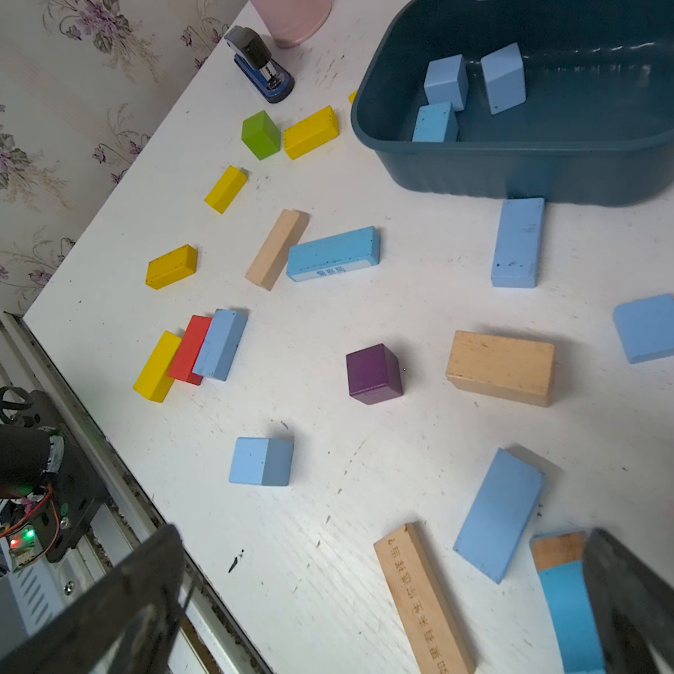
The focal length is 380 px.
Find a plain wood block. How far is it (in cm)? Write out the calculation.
Pixel: (436, 640)
Edge pixels: (399, 614), (445, 596)
Size in the image = √((445 − 399)² + (614 − 596)²) = 49 px
Real size ≈ 2.8 cm
Distance from the camera = focal length × real size ÷ size in the image = 380 × 2.8 ÷ 49 = 21.7 cm
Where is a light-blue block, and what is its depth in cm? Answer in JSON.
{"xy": [508, 495], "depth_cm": 21.3}
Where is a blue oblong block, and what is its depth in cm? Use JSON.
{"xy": [339, 254], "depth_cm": 32.6}
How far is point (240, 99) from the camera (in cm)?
51.2
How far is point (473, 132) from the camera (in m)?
0.33
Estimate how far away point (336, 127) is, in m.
0.40
